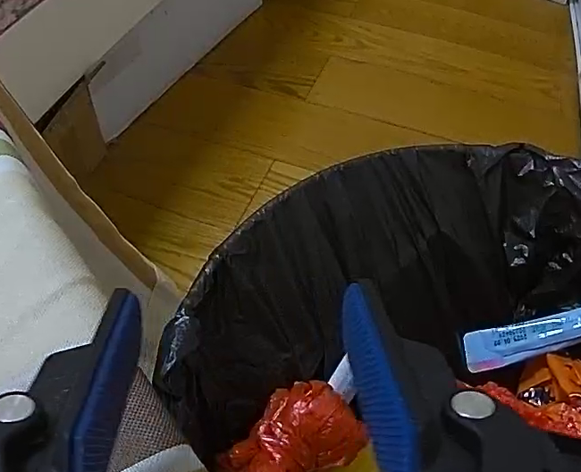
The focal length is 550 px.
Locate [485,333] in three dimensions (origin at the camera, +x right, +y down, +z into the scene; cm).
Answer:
(11.0, 5.7, 29.3)

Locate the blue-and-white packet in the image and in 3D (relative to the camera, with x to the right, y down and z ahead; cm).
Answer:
(538, 331), at (13.7, 5.5, 27.9)

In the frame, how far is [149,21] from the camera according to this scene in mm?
991

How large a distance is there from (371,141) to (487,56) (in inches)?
18.50

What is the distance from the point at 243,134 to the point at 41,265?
3.152ft

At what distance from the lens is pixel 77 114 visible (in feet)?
2.944

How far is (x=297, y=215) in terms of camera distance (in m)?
0.266

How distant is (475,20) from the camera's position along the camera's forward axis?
1.380 m

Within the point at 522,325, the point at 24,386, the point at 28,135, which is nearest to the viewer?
the point at 24,386

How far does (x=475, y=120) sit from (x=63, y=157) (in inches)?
33.44

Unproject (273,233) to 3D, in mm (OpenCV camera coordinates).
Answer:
(-8, -1, 260)

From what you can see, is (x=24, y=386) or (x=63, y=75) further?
(x=63, y=75)

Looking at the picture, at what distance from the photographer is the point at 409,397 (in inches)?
3.32

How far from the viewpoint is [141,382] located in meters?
0.134

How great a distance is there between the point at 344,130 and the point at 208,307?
915mm

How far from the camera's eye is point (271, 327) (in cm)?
25.6

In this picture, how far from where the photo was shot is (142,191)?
0.995m

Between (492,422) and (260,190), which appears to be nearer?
(492,422)
